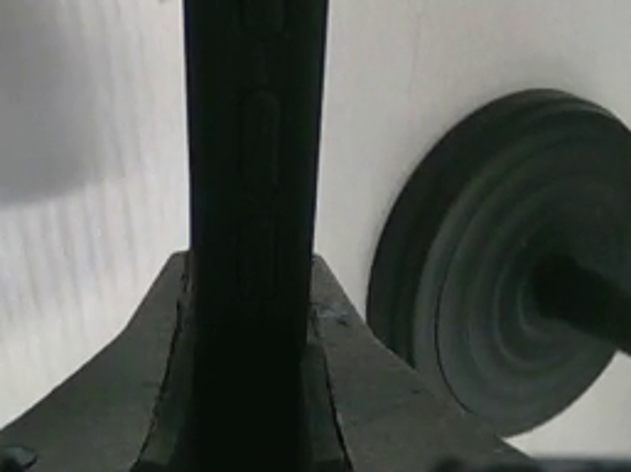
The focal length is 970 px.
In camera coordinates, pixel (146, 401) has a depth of 8.9 centimetres.
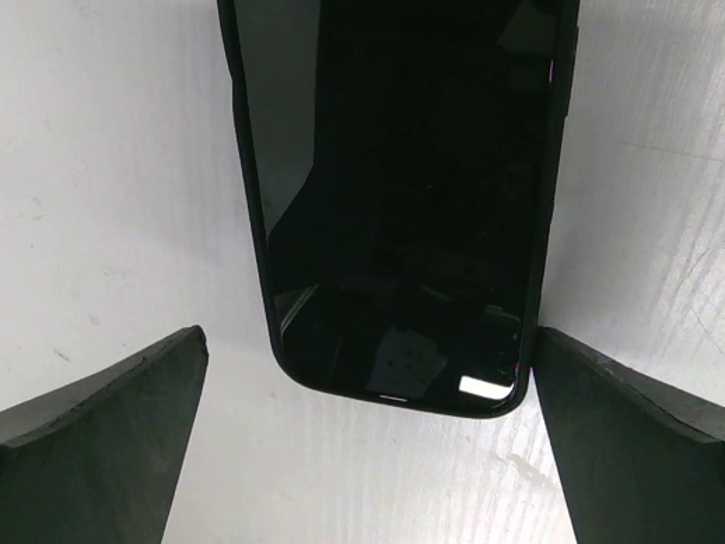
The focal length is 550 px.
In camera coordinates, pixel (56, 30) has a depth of 14.7 centimetres.
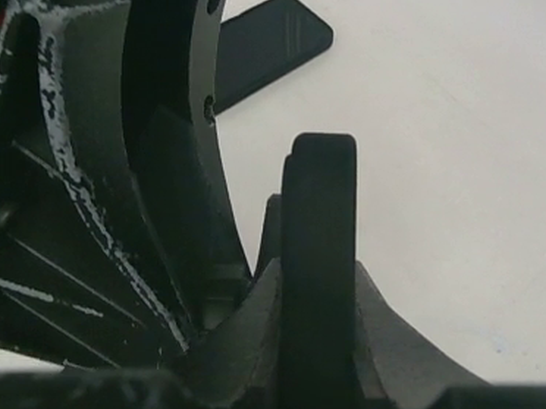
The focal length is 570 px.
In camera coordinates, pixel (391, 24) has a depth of 54.1 centimetres.
